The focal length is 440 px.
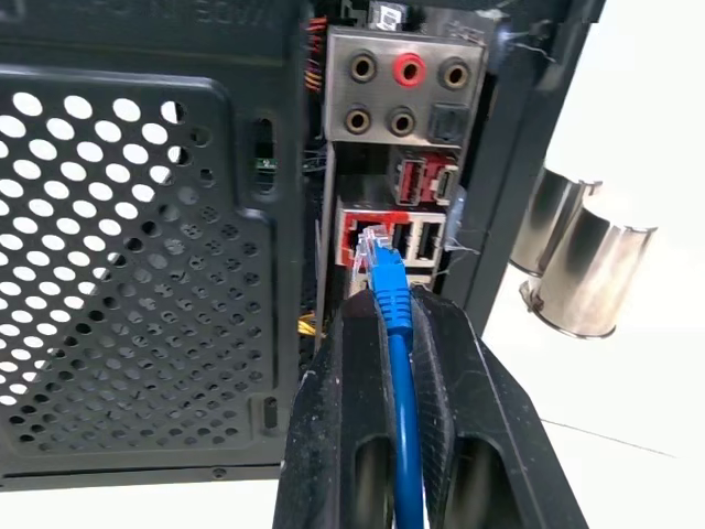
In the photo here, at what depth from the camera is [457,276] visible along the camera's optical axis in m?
0.140

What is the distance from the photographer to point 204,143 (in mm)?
109

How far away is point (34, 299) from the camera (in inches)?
5.12

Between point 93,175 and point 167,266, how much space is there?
1.25 inches

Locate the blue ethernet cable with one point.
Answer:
(391, 290)

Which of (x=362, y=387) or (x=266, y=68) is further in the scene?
(x=266, y=68)

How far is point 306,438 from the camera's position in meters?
0.060

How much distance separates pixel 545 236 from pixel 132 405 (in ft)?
1.023

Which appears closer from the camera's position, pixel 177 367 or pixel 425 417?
pixel 425 417

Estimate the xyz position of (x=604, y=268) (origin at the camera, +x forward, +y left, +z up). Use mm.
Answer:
(278, -166, -3)

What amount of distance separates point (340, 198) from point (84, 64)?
0.229 ft

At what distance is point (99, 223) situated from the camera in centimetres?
11.9

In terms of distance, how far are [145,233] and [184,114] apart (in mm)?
37

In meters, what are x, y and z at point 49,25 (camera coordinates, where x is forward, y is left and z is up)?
(0.091, 0.064, 0.051)

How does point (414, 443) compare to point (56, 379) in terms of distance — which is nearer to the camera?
point (414, 443)

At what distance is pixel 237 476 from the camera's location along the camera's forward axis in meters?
0.191

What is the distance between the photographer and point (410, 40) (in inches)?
4.01

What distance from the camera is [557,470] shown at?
0.184 feet
